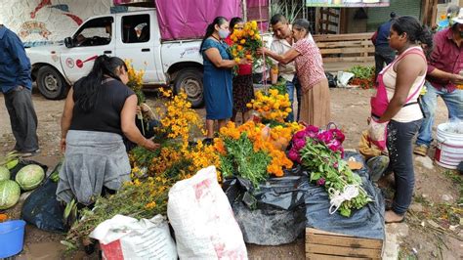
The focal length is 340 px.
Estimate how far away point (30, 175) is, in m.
3.836
